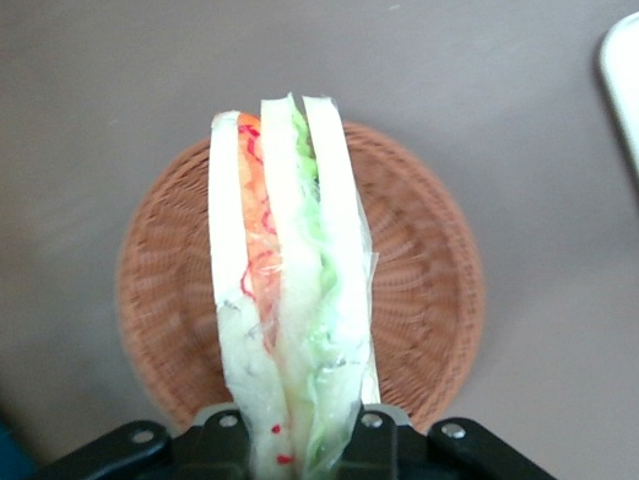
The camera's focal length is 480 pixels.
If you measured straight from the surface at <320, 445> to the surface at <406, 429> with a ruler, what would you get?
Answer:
2.3 centimeters
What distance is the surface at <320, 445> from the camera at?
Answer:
11.4 centimeters
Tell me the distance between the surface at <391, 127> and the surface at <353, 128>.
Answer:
6.7 centimeters
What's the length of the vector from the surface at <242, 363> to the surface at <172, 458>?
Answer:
2.6 centimeters
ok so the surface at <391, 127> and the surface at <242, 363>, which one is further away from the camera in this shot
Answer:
the surface at <391, 127>
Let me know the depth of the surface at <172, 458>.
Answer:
11.1 centimeters
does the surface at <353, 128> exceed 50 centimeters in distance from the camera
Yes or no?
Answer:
no
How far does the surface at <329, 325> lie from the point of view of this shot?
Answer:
12.3 centimeters
